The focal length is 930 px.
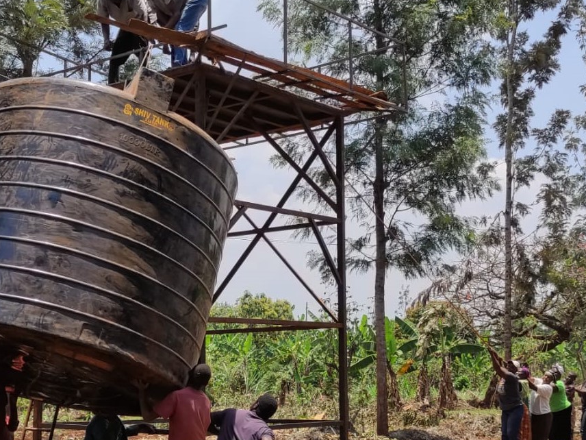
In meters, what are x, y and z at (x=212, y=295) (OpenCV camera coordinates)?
(-0.62, 0.59, 7.16)

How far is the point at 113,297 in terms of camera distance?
6094 mm

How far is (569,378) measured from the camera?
58.6 feet

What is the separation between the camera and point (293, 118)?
1047 centimetres

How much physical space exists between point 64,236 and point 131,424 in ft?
11.8

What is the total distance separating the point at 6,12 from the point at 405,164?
26.5 feet

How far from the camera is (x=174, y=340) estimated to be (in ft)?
21.3

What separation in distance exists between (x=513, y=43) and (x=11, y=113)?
738 inches

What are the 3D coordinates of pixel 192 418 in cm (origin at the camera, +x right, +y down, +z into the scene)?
(-84, 165, 764)

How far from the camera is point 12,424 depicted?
7.70 meters

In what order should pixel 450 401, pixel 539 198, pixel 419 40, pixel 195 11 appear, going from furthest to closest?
pixel 539 198 > pixel 450 401 > pixel 419 40 > pixel 195 11

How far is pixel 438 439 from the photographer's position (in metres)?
17.7

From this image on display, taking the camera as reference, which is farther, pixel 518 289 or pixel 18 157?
pixel 518 289

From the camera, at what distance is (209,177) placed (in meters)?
6.93

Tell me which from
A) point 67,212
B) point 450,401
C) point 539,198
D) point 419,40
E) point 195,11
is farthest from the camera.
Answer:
point 539,198

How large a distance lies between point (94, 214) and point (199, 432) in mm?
2413

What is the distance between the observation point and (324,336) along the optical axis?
24145 mm

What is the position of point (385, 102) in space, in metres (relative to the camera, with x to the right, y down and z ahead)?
(1.02, -1.29, 10.33)

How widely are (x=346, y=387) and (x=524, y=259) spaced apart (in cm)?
1498

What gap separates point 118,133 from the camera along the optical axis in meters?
6.38

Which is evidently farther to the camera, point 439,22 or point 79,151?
point 439,22

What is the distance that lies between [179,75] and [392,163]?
9468mm

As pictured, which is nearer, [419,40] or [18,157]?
[18,157]
